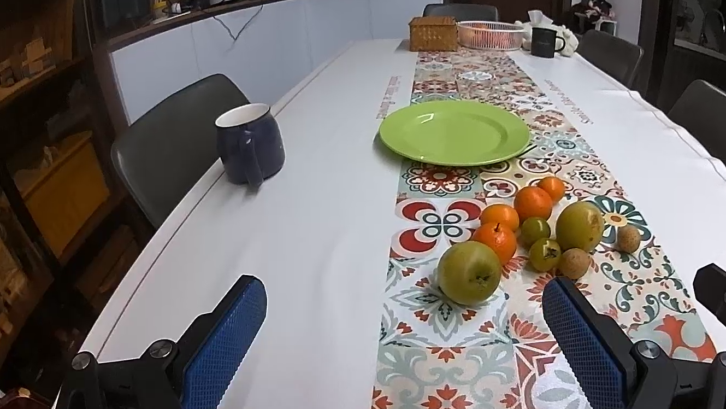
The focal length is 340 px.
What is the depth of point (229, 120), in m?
0.405
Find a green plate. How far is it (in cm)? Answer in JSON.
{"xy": [449, 133], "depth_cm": 49.8}
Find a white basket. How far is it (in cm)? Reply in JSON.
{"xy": [473, 34], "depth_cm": 105.4}
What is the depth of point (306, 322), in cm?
24.2
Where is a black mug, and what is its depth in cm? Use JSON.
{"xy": [546, 39], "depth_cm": 95.6}
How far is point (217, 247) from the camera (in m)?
0.313
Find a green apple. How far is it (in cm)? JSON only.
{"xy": [470, 269], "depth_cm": 23.3}
